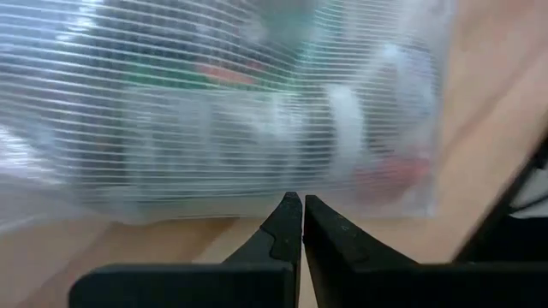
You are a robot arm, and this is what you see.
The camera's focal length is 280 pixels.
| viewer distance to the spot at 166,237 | 15 centimetres |
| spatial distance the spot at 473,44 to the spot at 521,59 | 6 centimetres |
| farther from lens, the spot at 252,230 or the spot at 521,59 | the spot at 521,59 |
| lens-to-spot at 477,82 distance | 22 centimetres |
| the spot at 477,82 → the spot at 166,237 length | 26 centimetres |
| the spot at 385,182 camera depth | 19 centimetres |
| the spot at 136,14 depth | 11 centimetres |
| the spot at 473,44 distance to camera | 22 centimetres |
